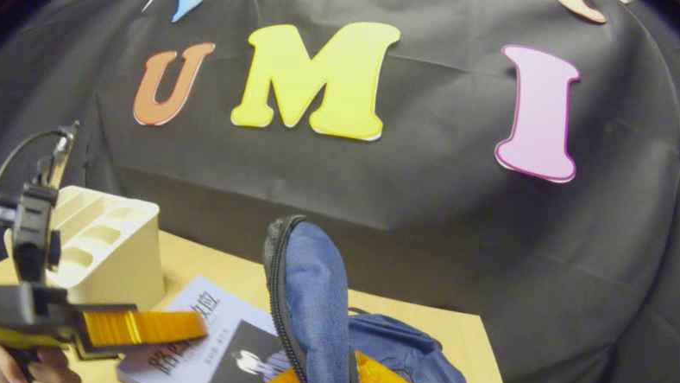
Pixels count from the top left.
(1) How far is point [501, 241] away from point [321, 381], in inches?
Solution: approx 19.1 in
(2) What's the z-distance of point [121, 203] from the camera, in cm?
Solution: Maybe 41.0 cm.
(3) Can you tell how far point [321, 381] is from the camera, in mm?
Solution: 87 mm or so.
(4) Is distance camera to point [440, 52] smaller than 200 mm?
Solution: No
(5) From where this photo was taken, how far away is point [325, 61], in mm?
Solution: Maybe 554 mm.
